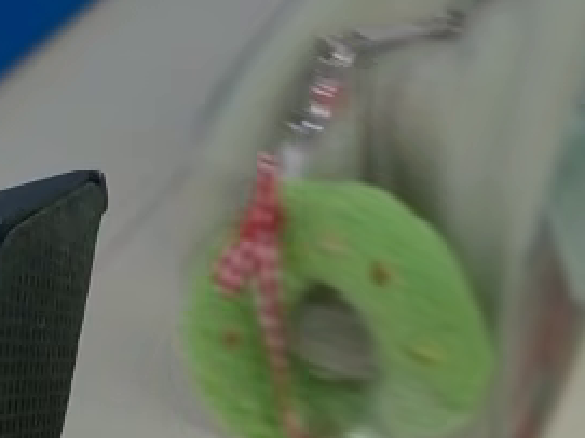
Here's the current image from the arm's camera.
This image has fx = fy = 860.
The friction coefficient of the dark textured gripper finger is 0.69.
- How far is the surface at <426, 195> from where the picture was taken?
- 17.2 cm
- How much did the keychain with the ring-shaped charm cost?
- Can't tell from the photo.
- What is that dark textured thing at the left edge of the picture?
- It looks like part of the gripper, probably one of its fingers.
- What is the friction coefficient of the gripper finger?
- The gripper finger's friction coefficient is 0.69.
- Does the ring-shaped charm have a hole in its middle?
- Yes, it does.
